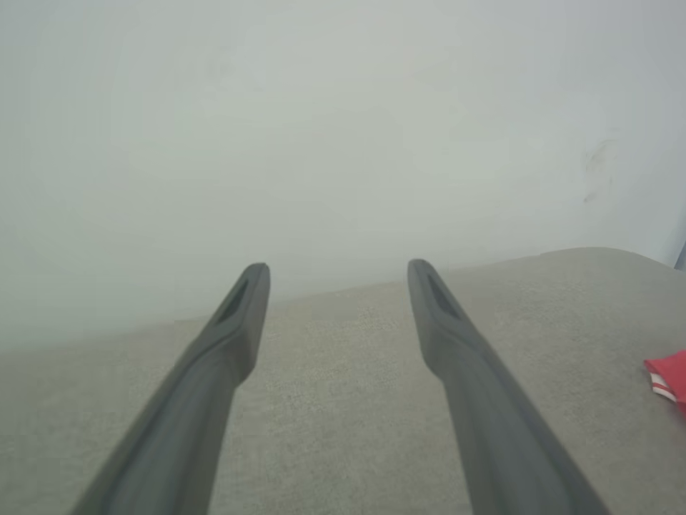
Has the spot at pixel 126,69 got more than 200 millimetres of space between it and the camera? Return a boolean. true
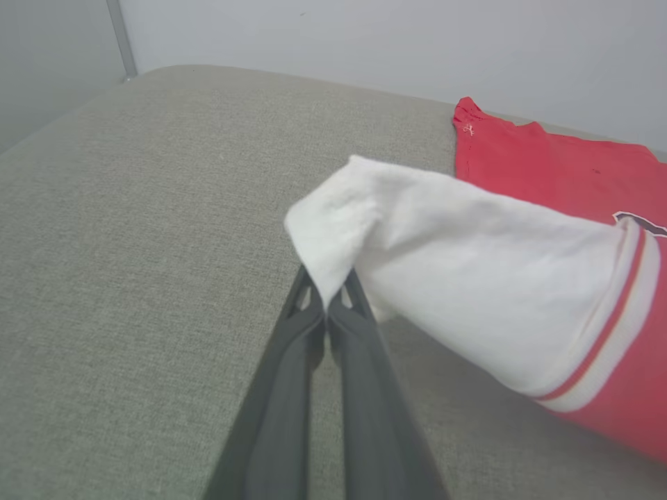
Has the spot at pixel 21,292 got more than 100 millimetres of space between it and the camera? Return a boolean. true
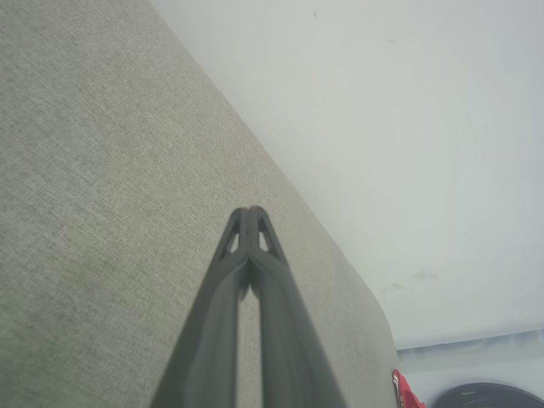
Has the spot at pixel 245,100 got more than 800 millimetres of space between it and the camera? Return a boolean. false
